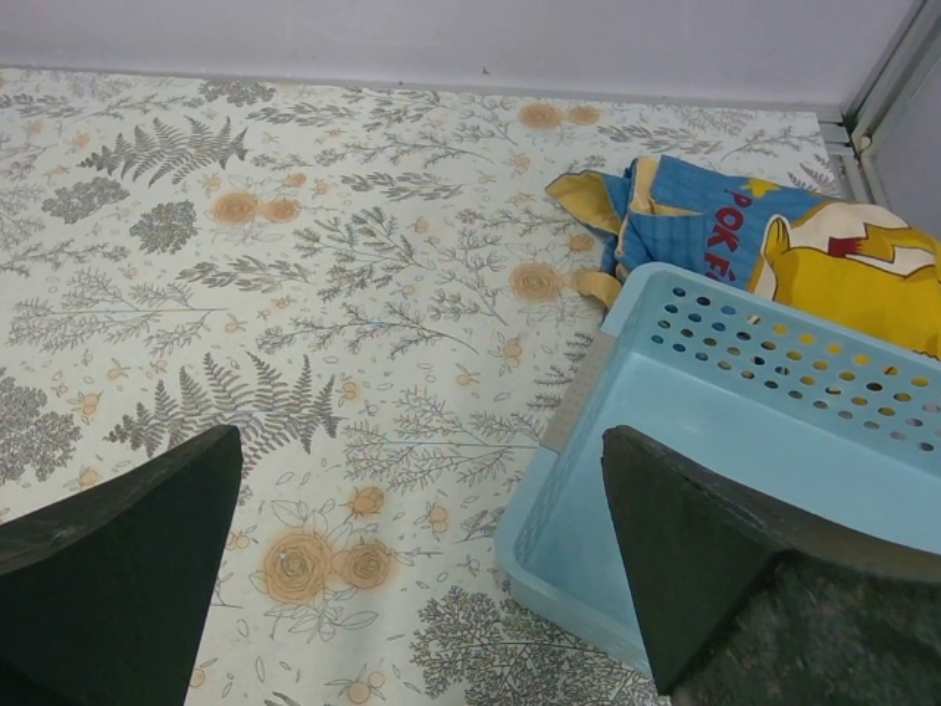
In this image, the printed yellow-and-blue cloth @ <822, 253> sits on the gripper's right.
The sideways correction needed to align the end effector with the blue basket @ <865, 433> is 270 millimeters to the right.
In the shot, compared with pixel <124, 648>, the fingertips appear higher.
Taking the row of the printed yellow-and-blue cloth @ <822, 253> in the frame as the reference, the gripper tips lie below it.
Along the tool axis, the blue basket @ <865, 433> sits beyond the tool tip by 130 millimeters.
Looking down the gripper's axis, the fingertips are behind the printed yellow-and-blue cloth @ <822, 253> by 257 millimeters.
